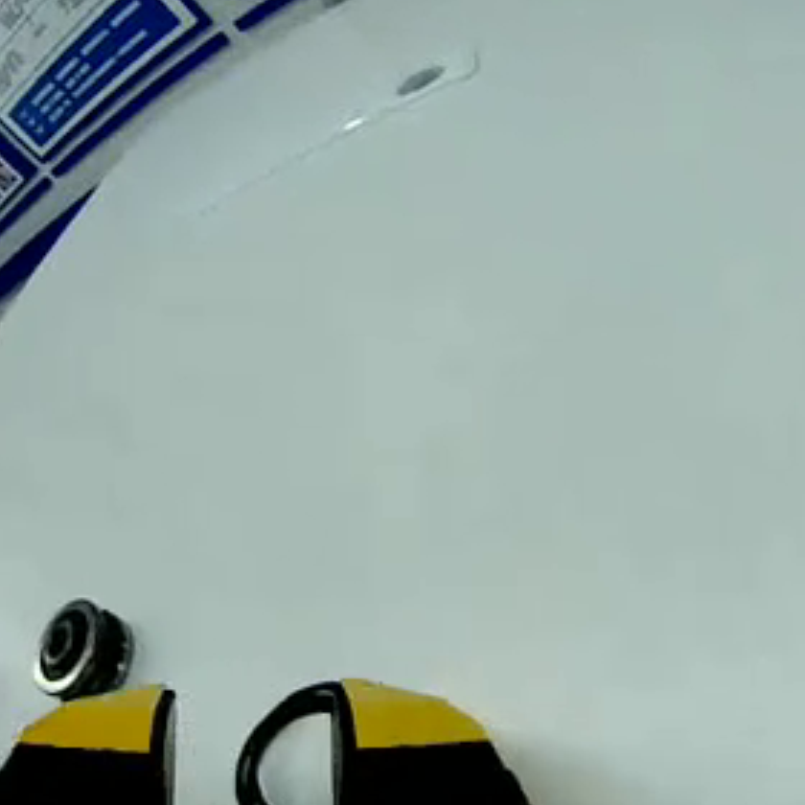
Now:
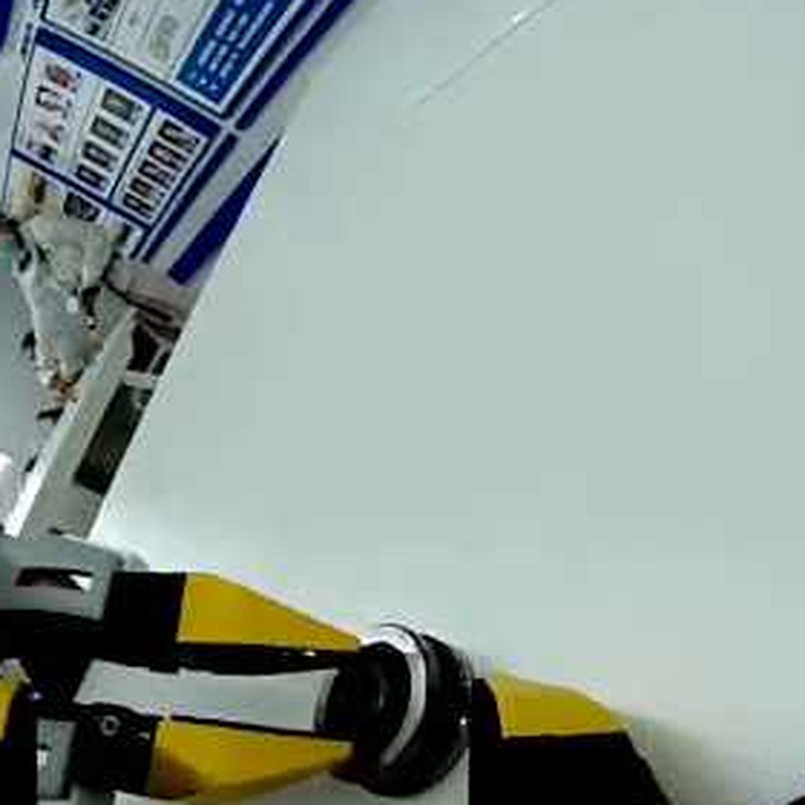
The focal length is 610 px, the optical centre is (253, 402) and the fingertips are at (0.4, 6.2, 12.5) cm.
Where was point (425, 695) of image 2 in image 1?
[97, 640]
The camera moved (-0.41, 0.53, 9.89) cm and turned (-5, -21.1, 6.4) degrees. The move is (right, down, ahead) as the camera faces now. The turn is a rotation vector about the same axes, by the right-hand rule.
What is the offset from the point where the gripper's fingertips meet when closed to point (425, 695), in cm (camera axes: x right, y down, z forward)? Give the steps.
Same point in image 1: (97, 640)
Lens distortion: large, but it has little effect on this depth
With the camera's turn undone = (97, 640) rotated by (5, 21.1, -6.4) degrees = (349, 579)
Parallax in y = 579 − 695 = -116 px
Pixels from centre = 579 − 402 = 177 px
Depth = (focal length × move down − pixels from centre × move ahead) ÷ parallax = (610 × 0.53 − 177 × 9.89) ÷ (-116) = (323.3 − 1750.53) ÷ (-116) = -1427.23 ÷ (-116) = 12.3 cm
Right of the camera ≈ 3.9 cm
Down from the camera ≈ 6.7 cm
From the fingertips = (right, down, depth) − fingertips = (3.9, 6.7, 12.3) − (0.4, 6.2, 12.5) = (3.5, 0.5, -0.2) cm
Is that point where the fingertips would close? maybe
